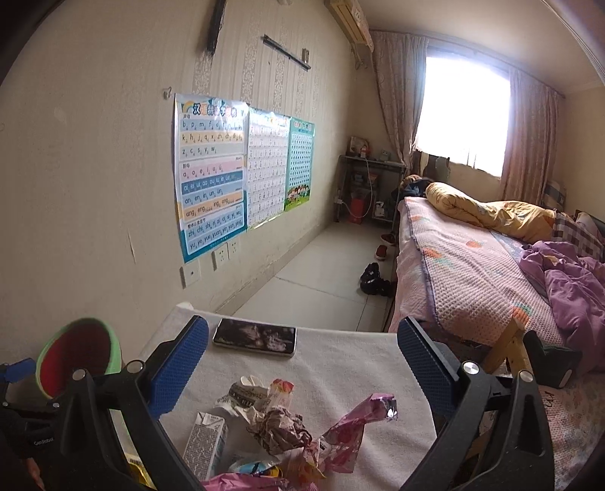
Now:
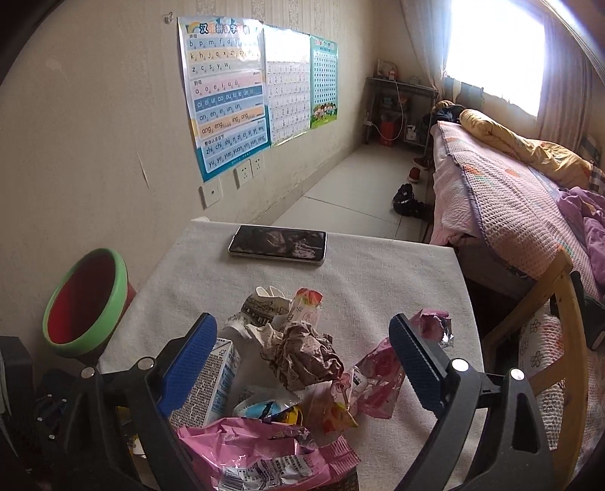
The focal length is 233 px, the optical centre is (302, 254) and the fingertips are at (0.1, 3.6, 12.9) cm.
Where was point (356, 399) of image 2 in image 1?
[323, 459]
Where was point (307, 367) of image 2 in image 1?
[285, 438]
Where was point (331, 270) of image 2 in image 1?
[300, 361]
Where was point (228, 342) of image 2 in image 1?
[221, 419]
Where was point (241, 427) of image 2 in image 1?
[236, 480]
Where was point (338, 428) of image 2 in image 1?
[310, 480]
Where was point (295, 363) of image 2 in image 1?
[275, 435]
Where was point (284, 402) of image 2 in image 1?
[268, 462]
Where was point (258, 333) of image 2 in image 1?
[244, 413]
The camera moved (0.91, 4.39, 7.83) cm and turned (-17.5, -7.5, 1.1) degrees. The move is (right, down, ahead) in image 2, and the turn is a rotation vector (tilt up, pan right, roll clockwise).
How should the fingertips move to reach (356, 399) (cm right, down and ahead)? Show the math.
Match in image 1: (323, 459)
Lens distortion: too large to triangulate
Depth by eye: about 19.0 cm
Right of the camera: about 5.2 cm
Down from the camera: about 14.0 cm
From the fingertips = (right, down, depth) - fingertips = (5.2, 14.0, 19.0) - (0.1, 3.6, 12.9) = (5.1, 10.4, 6.1) cm
Between the fingers? no
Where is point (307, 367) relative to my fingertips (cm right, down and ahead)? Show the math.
Match in image 1: (285, 438)
Lens distortion: too large to triangulate
Depth by eye: about 18.8 cm
Right of the camera: about 0.4 cm
Down from the camera: about 9.9 cm
From the fingertips = (right, down, depth) - fingertips = (0.4, 9.9, 18.8) - (0.1, 3.6, 12.9) = (0.3, 6.3, 5.9) cm
Between the fingers? no
